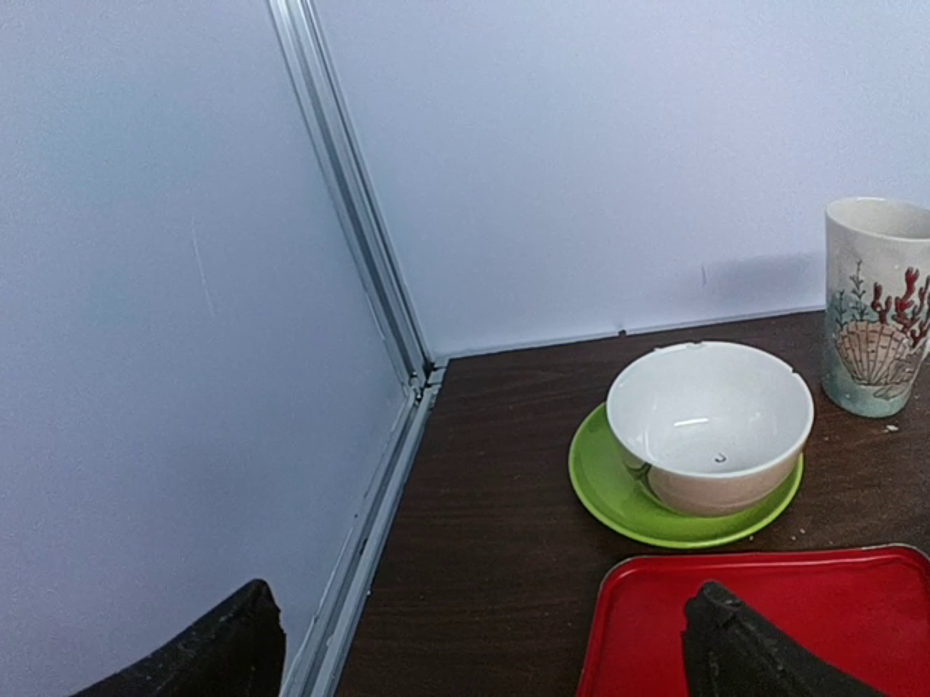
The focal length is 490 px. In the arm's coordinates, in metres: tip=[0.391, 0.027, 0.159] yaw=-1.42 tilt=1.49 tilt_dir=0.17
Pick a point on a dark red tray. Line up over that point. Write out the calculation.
Dark red tray: pixel (853, 606)
Where the gripper would land: below the image
Gap right in the image ~ 0.160 m
Gap up in the image ~ 0.039 m
Image right, in the arm's axes = (cos(yaw), sin(yaw)) = (cos(-1.42), sin(-1.42)) = (0.150, -0.989)
Image up, in the arm's axes = (-sin(yaw), cos(yaw)) = (0.989, 0.150)
Move = gap right * image right + gap up * image up = 0.160 * (0.150, -0.989) + 0.039 * (0.989, 0.150) = (0.063, -0.152) m
Target = tip + move = (0.391, 0.027) + (0.063, -0.152) = (0.454, -0.125) m
Length of the move = sqrt(0.063**2 + (-0.152)**2) = 0.165 m
Lined up before the move (within 0.02 m)? 0.165 >= 0.02, so no
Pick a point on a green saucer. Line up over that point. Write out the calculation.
Green saucer: pixel (605, 485)
Where the gripper would land: below the image
Gap right in the image ~ 0.048 m
Gap up in the image ~ 0.162 m
Image right, in the arm's axes = (cos(yaw), sin(yaw)) = (cos(-1.42), sin(-1.42)) = (0.150, -0.989)
Image up, in the arm's axes = (-sin(yaw), cos(yaw)) = (0.989, 0.150)
Move = gap right * image right + gap up * image up = 0.048 * (0.150, -0.989) + 0.162 * (0.989, 0.150) = (0.167, -0.023) m
Target = tip + move = (0.391, 0.027) + (0.167, -0.023) = (0.558, 0.004) m
Length of the move = sqrt(0.167**2 + (-0.023)**2) = 0.169 m
Lined up before the move (within 0.02 m)? 0.169 >= 0.02, so no
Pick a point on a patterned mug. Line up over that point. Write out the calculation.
Patterned mug: pixel (876, 235)
Where the gripper would land: below the image
Gap right in the image ~ 0.234 m
Gap up in the image ~ 0.164 m
Image right, in the arm's axes = (cos(yaw), sin(yaw)) = (cos(-1.42), sin(-1.42)) = (0.150, -0.989)
Image up, in the arm's axes = (-sin(yaw), cos(yaw)) = (0.989, 0.150)
Move = gap right * image right + gap up * image up = 0.234 * (0.150, -0.989) + 0.164 * (0.989, 0.150) = (0.197, -0.207) m
Target = tip + move = (0.391, 0.027) + (0.197, -0.207) = (0.588, -0.180) m
Length of the move = sqrt(0.197**2 + (-0.207)**2) = 0.286 m
Lined up before the move (within 0.02 m)? 0.286 >= 0.02, so no
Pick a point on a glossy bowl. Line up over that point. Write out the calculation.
Glossy bowl: pixel (712, 417)
Where the gripper would land: below the image
Gap right in the image ~ 0.125 m
Gap up in the image ~ 0.177 m
Image right, in the arm's axes = (cos(yaw), sin(yaw)) = (cos(-1.42), sin(-1.42)) = (0.150, -0.989)
Image up, in the arm's axes = (-sin(yaw), cos(yaw)) = (0.989, 0.150)
Move = gap right * image right + gap up * image up = 0.125 * (0.150, -0.989) + 0.177 * (0.989, 0.150) = (0.194, -0.097) m
Target = tip + move = (0.391, 0.027) + (0.194, -0.097) = (0.585, -0.070) m
Length of the move = sqrt(0.194**2 + (-0.097)**2) = 0.217 m
Lined up before the move (within 0.02 m)? 0.217 >= 0.02, so no
